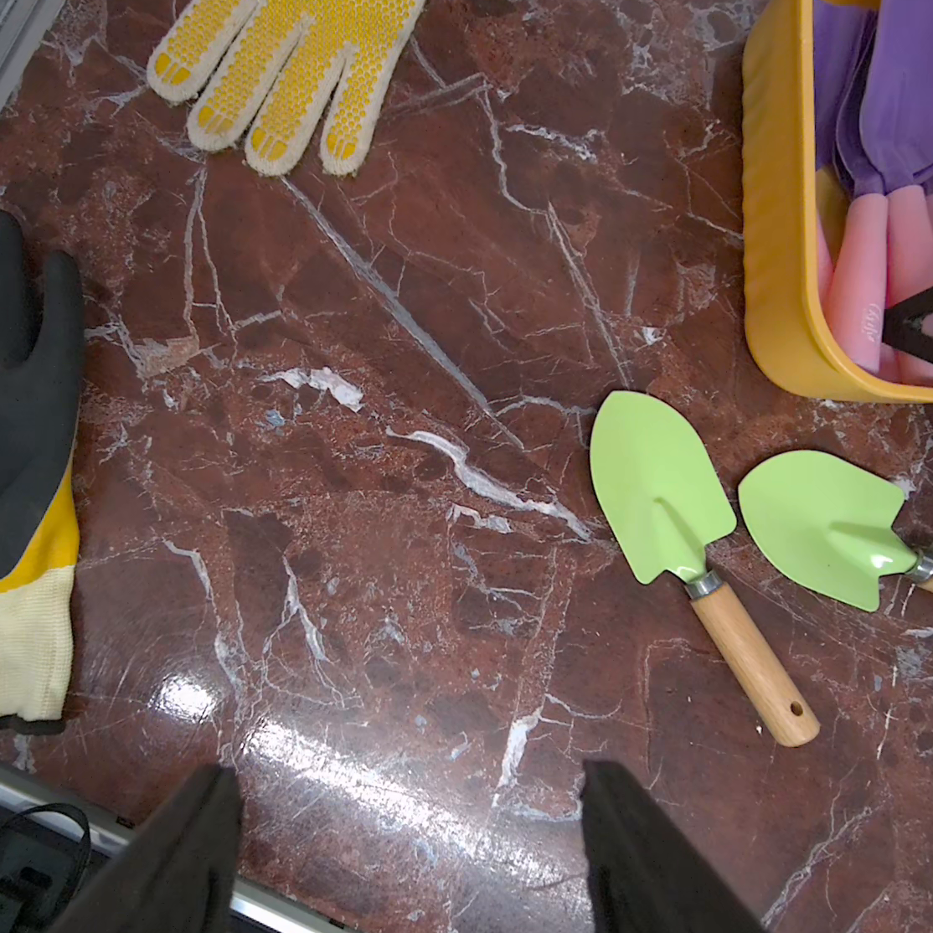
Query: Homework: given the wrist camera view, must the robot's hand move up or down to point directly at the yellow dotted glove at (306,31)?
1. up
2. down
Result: 1
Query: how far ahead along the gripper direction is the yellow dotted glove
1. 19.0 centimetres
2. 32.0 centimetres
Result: 2
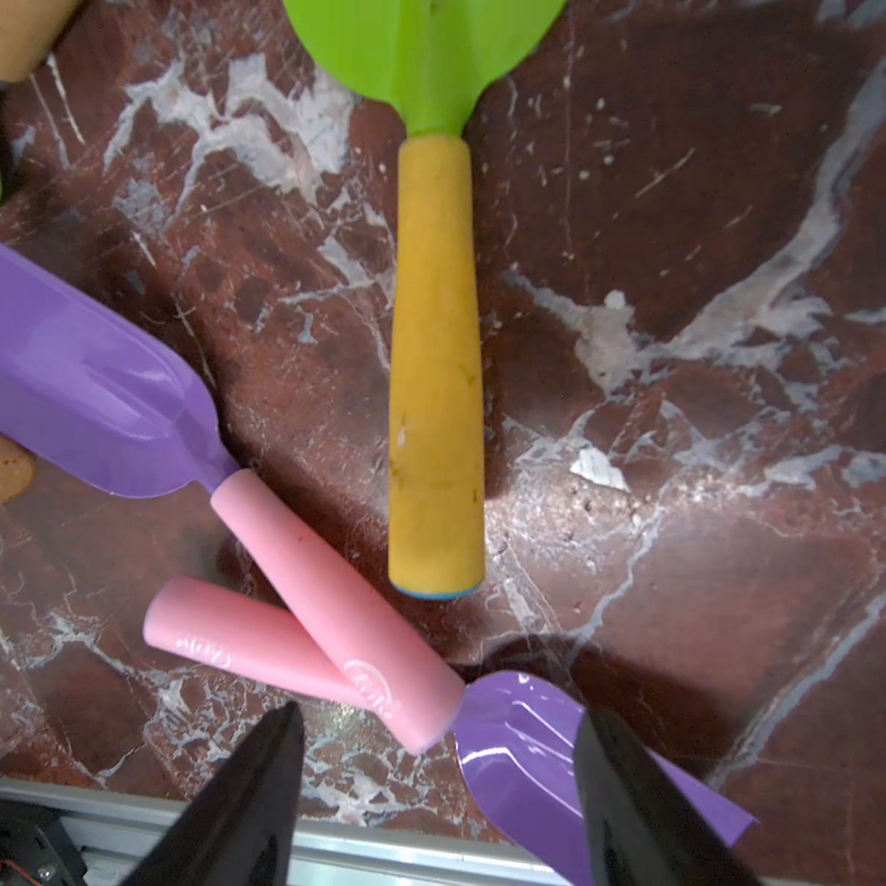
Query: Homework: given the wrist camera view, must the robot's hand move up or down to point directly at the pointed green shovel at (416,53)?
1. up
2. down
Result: 1
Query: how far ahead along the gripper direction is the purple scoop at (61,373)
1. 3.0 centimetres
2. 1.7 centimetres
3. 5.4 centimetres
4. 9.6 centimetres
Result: 4
